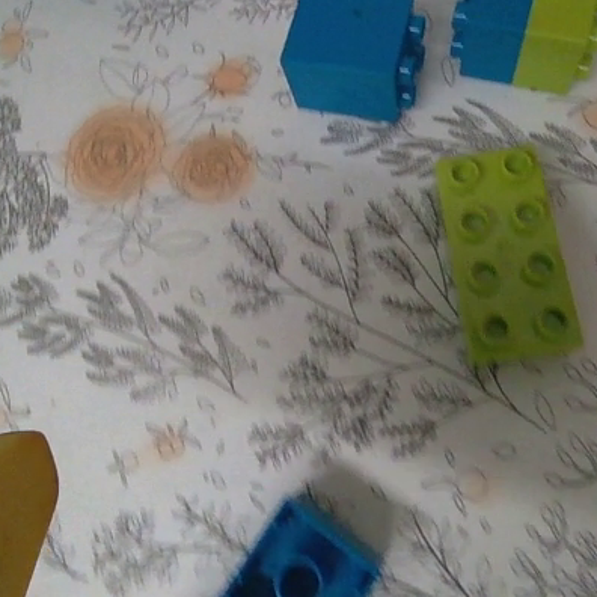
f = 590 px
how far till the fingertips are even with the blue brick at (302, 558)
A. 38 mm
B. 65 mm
A

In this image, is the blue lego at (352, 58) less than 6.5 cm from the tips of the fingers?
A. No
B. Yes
A

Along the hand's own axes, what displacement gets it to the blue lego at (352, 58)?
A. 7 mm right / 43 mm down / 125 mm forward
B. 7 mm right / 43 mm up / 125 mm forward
B

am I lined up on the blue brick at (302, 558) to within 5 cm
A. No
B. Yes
A

